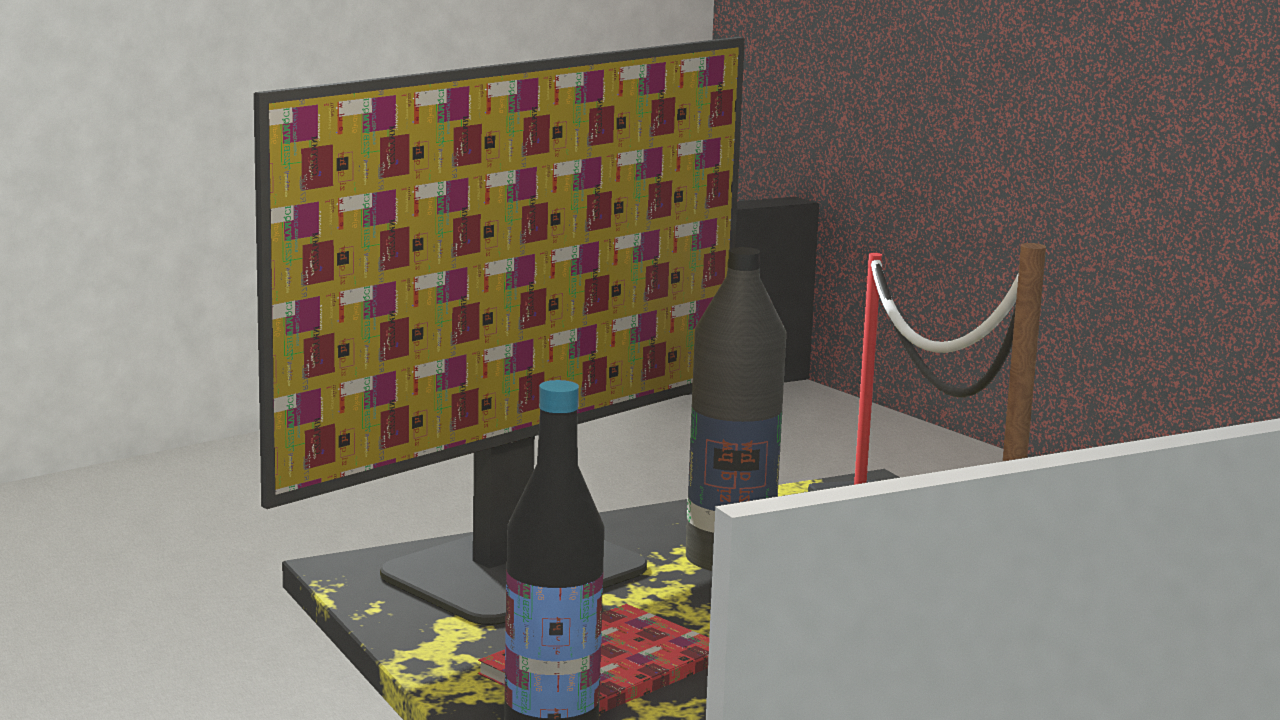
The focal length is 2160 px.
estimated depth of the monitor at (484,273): 6 feet
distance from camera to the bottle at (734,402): 7 feet
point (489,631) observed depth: 6 feet
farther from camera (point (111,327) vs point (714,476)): Point (111,327)
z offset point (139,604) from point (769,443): 6 feet
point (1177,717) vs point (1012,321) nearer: Point (1177,717)
